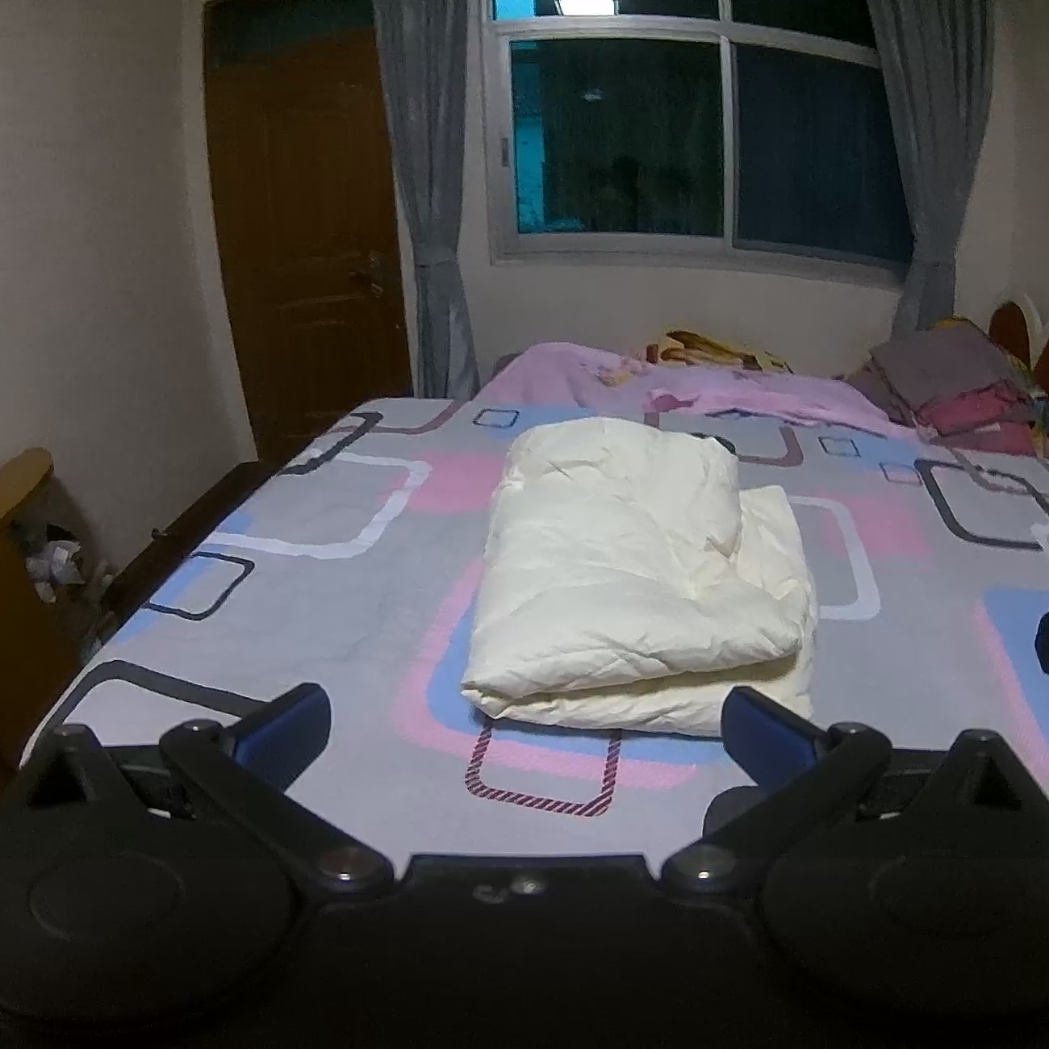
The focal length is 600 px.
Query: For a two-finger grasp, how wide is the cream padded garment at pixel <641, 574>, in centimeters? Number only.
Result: 27.0
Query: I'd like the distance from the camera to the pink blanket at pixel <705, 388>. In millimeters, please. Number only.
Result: 1118
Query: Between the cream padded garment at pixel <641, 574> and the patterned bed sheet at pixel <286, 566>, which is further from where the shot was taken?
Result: patterned bed sheet
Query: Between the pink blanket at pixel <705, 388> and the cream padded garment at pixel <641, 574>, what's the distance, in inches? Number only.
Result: 31.3
